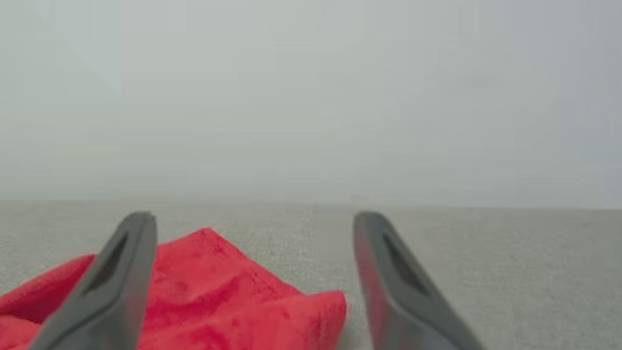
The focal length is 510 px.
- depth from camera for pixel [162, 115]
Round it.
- That's 26 inches.
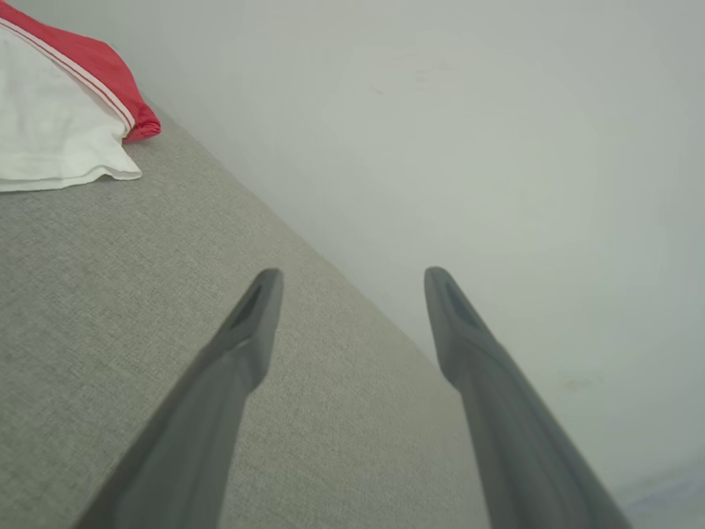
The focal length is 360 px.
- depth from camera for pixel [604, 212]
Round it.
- That's 24 inches.
